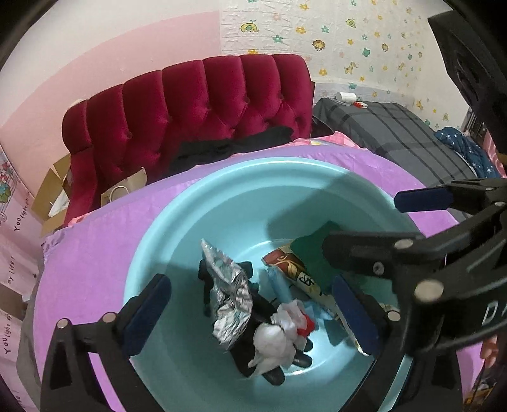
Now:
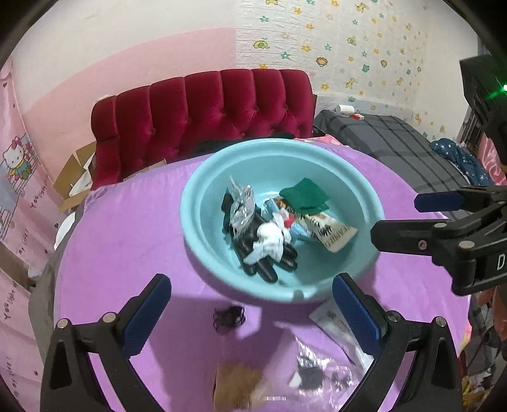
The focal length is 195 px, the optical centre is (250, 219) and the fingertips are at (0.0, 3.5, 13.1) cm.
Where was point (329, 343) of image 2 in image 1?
out of view
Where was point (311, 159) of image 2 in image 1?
[324, 186]
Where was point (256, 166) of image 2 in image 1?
[248, 204]
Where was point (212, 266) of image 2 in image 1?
out of view
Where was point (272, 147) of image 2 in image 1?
[269, 173]
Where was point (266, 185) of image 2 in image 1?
[264, 230]
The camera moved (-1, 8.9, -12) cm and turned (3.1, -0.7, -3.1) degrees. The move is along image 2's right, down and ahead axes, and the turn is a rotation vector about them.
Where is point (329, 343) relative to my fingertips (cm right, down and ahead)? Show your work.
Same point in image 1: out of view, so can't triangulate
Depth ≈ 20.5 cm
Right of the camera ≈ 10.6 cm
Down from the camera ≈ 16.6 cm
Offset = (right, down, depth) - fingertips = (10.6, 16.6, 20.5) - (0.0, 3.5, 13.1) = (10.6, 13.1, 7.4) cm
Is that point where the fingertips would close? no
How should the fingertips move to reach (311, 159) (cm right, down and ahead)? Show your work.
Same point in image 1: (324, 186)
Lens distortion: too large to triangulate
Depth ≈ 32.0 cm
Right of the camera ≈ 10.7 cm
Down from the camera ≈ -10.5 cm
Offset = (right, down, depth) - fingertips = (10.7, -10.5, 32.0) - (0.0, 3.5, 13.1) = (10.7, -14.0, 18.9) cm
Is that point where the fingertips would close? no
